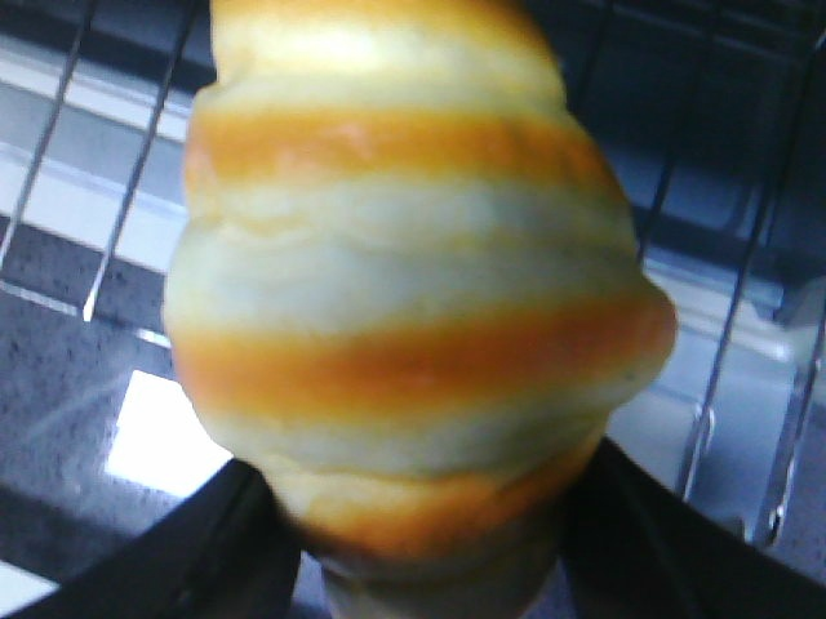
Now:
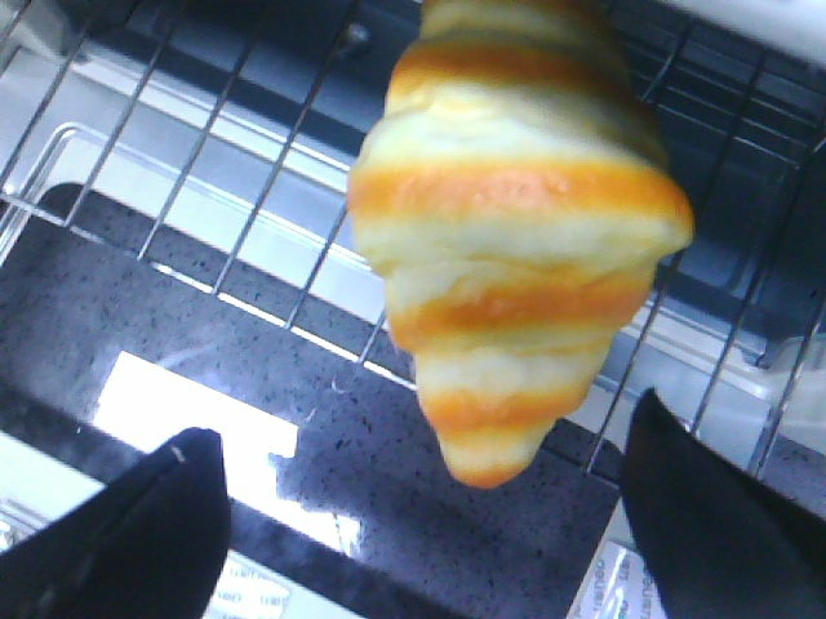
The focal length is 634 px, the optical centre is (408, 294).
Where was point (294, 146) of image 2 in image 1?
[166, 107]
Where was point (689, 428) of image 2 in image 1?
[700, 414]
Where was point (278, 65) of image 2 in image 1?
[142, 9]
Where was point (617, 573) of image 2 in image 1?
hidden
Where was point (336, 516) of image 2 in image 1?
hidden
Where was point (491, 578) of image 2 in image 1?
hidden
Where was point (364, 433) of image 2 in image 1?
hidden
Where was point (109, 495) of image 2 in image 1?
on the gripper
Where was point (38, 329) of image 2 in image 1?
out of view
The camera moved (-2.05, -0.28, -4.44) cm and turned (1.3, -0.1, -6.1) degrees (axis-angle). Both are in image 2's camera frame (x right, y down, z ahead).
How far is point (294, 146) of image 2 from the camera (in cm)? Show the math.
Match in image 1: (166, 107)
Lens distortion: small
Corrected for the turn = (166, 107) rotated by (-1.3, 0.1, 6.1) degrees = (189, 98)
Shift in x = 189 - 294 = -105 px
Pixels from centre = 189 - 408 = -219 px
Depth = (focal length × move right - pixels from centre × move ahead) / shift = (634 × (-2.05) - (-219) × (-4.44)) / (-105) = (-1299.7 - 972.36) / (-105) = -2272.06 / (-105) = 21.6 cm
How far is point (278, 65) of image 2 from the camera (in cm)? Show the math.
Match in image 1: (142, 9)
Lens distortion: small
Corrected for the turn = (142, 9) rotated by (-1.3, 0.1, 6.1) degrees = (177, 0)
Shift in x = 177 - 278 = -101 px
Pixels from centre = 177 - 408 = -231 px
Depth = (focal length × move right - pixels from centre × move ahead) / shift = (634 × (-2.05) - (-231) × (-4.44)) / (-101) = (-1299.7 - 1025.64) / (-101) = -2325.34 / (-101) = 23.0 cm
